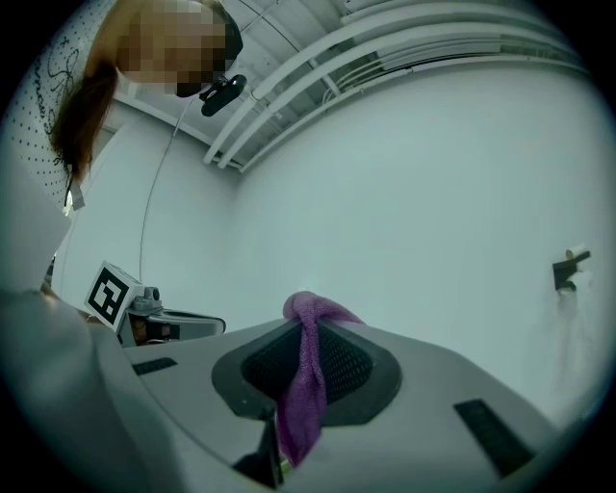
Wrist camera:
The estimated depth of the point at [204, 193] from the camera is 127.7 cm.
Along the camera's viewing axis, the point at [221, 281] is 127.2 cm out.
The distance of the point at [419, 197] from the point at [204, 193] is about 176.5 cm.
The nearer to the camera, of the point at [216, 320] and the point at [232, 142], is the point at [216, 320].
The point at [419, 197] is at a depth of 48.8 cm.
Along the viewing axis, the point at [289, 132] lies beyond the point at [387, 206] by 52.7 cm.
